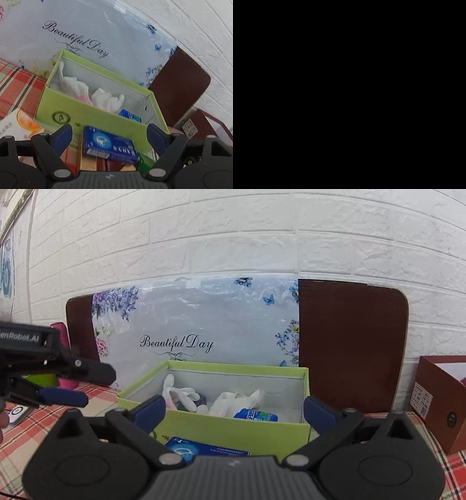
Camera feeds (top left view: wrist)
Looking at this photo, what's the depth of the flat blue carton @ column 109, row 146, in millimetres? 281 millimetres or so.
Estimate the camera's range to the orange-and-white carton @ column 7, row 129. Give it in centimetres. 20.9 centimetres, roughly.
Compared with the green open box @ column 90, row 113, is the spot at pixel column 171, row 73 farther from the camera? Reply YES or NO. YES
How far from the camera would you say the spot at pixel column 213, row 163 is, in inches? It's about 2.4 inches away.
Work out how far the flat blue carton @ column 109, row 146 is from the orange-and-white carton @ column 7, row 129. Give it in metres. Best guess: 0.178 metres.
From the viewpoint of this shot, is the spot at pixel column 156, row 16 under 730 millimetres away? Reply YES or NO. YES
